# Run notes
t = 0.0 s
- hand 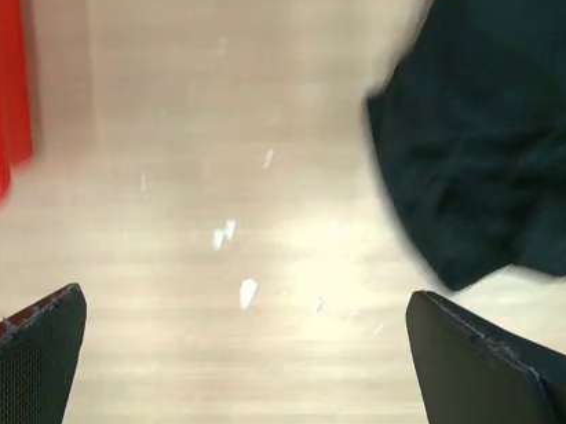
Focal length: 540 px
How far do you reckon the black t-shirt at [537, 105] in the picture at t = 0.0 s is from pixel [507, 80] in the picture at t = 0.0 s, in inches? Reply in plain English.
Roughly 0.9 inches.
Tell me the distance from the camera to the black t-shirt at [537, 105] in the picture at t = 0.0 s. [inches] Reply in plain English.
Maybe 12.2 inches.
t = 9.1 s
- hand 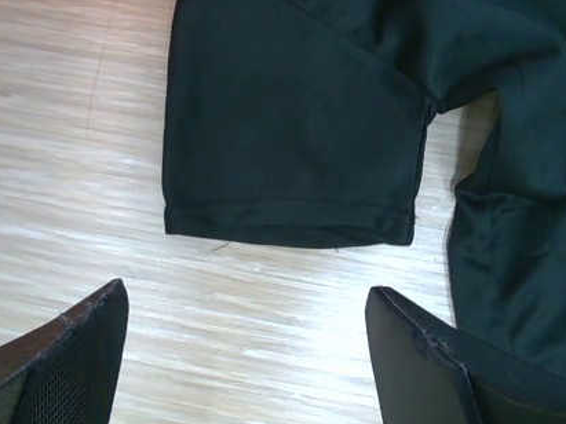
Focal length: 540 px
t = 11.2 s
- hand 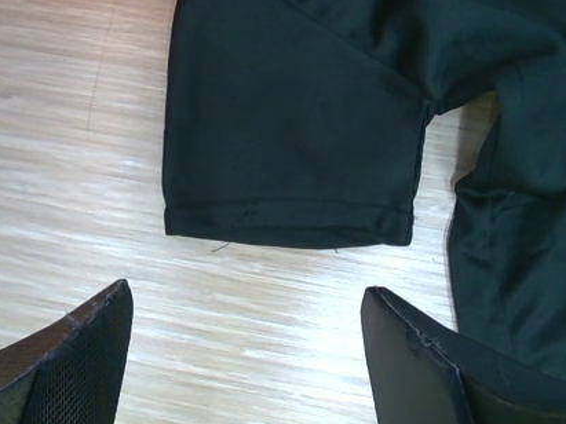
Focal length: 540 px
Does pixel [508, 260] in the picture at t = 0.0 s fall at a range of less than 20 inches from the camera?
Yes.
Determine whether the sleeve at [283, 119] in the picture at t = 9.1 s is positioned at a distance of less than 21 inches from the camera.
Yes.
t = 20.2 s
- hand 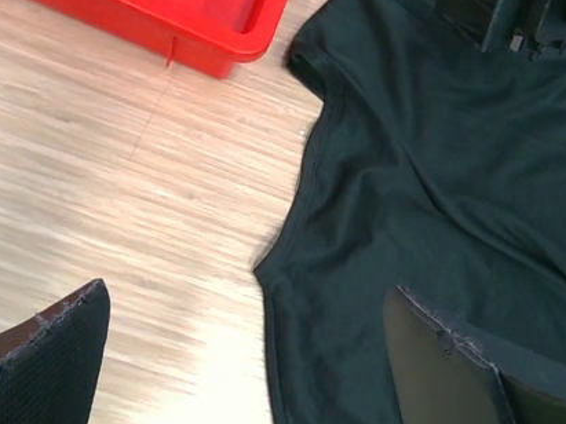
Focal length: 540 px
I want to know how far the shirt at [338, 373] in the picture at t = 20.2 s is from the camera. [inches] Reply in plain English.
The depth is 15.0 inches.
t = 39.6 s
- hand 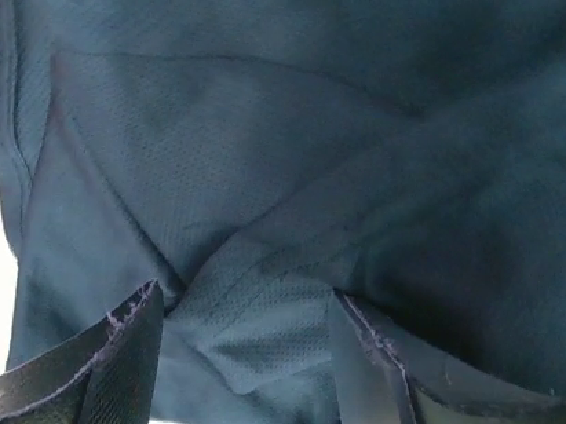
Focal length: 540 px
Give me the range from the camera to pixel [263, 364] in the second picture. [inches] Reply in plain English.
It's 12.3 inches away.
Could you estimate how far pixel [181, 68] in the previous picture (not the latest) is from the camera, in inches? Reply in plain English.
Estimated at 15.7 inches.
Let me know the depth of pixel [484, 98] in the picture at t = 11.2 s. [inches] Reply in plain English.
11.5 inches or so.
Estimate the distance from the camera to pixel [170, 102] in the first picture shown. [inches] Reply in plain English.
I'd estimate 13.4 inches.
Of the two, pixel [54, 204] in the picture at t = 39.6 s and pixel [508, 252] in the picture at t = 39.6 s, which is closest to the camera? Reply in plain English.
Pixel [508, 252] in the picture at t = 39.6 s is closer to the camera.
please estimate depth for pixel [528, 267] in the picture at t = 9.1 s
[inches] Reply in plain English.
It's about 11.6 inches away.
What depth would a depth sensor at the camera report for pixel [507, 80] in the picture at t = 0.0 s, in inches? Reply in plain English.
12.2 inches or so.
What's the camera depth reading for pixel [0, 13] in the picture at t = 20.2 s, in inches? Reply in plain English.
The camera is 14.7 inches from pixel [0, 13] in the picture at t = 20.2 s.
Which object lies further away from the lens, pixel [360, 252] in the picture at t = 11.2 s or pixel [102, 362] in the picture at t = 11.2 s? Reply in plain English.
Pixel [360, 252] in the picture at t = 11.2 s is the more distant one.
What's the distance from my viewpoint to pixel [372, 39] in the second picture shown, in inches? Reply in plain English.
Pixel [372, 39] in the second picture shown sits about 11.3 inches away.
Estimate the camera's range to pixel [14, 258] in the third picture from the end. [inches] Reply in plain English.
Somewhere near 12.4 inches.
